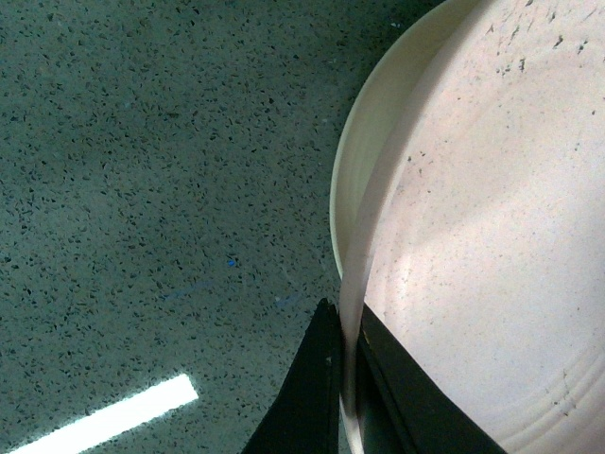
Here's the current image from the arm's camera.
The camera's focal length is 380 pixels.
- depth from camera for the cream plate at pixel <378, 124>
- Somewhere near 0.195 meters.
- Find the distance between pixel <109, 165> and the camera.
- Maybe 0.183 meters.
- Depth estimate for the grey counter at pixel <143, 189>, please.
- Approximately 0.187 meters.
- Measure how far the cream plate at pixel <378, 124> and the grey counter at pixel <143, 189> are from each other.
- About 0.124 meters apart.
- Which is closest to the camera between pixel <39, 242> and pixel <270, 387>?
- Pixel <39, 242> is nearer.
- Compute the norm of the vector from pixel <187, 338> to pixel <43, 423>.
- Best guess: 0.086 meters.
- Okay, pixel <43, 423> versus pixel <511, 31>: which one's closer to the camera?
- Should be pixel <511, 31>.
